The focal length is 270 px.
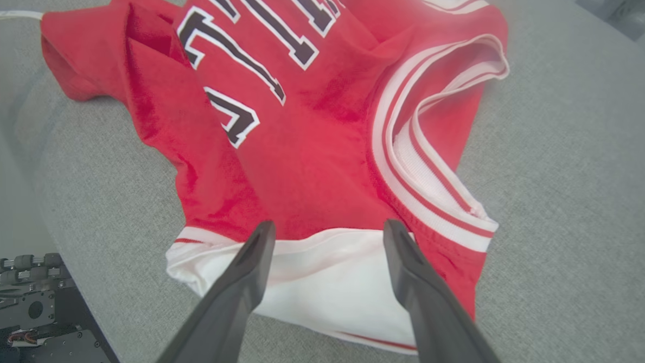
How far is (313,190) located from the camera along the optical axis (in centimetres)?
13.1

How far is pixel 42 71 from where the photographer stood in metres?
0.230

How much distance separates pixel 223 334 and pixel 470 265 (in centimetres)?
11.6

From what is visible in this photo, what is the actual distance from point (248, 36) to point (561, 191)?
0.667 ft

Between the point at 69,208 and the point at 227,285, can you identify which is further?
the point at 69,208

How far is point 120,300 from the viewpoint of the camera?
178 mm

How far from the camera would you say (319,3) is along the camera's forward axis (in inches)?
5.30

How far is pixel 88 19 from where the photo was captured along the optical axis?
6.24 inches

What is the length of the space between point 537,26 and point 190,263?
320mm

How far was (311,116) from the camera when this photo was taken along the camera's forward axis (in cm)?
15.3

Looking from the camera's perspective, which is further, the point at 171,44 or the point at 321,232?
the point at 171,44

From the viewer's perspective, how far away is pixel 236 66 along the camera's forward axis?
0.412ft

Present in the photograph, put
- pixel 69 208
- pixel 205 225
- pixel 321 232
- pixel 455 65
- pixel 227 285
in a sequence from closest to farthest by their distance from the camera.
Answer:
pixel 227 285
pixel 321 232
pixel 205 225
pixel 455 65
pixel 69 208

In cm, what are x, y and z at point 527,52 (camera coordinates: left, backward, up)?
(-16.6, -21.1, 10.4)

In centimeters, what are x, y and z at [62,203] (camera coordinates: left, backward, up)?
(20.2, -20.4, -1.7)

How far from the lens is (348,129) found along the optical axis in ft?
0.538

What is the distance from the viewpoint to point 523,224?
6.14 inches

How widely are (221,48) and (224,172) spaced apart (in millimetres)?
64

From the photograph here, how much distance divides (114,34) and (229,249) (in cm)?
14.1

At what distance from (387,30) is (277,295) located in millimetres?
162

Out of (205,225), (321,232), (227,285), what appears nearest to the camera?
(227,285)

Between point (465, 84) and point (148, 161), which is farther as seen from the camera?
point (148, 161)

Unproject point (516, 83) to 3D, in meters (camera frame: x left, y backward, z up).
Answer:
(-0.145, -0.197, 0.073)
